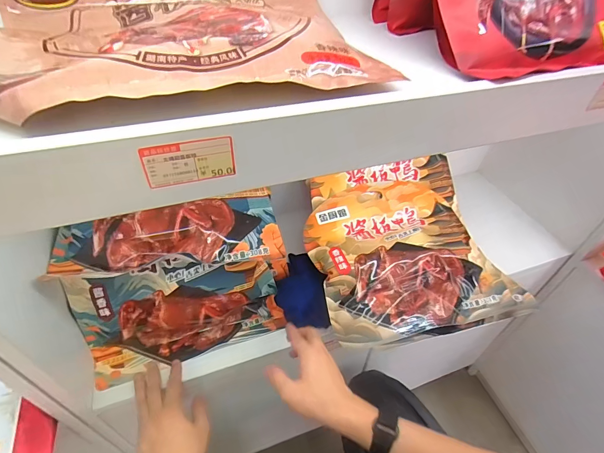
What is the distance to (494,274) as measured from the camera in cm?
61.2

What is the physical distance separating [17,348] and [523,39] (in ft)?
2.063

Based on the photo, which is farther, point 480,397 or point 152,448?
point 480,397

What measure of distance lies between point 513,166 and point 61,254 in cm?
93.7

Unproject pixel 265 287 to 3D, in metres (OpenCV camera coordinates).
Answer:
(-0.061, 0.103, 0.581)

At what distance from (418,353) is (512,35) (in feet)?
3.961

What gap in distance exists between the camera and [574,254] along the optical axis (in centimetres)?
75.9

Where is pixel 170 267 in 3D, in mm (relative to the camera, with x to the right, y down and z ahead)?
(-190, 60, 502)

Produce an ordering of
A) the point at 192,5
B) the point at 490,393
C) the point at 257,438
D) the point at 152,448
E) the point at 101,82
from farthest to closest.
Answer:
the point at 490,393, the point at 257,438, the point at 152,448, the point at 192,5, the point at 101,82

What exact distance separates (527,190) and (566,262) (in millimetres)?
184

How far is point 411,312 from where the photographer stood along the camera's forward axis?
0.553 metres

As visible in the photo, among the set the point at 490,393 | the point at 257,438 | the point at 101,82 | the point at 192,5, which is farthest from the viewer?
the point at 490,393

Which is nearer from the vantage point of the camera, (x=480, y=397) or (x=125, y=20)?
(x=125, y=20)

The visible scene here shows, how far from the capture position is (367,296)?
1.831ft

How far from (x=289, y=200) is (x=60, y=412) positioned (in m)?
0.530

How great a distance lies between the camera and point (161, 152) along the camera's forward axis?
10.37 inches

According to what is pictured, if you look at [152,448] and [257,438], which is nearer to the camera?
[152,448]

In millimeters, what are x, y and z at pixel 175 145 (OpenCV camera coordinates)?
(-97, -62, 265)

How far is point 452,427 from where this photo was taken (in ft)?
4.182

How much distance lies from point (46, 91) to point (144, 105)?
6.4cm

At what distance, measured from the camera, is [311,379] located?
432mm

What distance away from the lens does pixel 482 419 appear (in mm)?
1189

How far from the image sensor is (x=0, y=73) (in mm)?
267
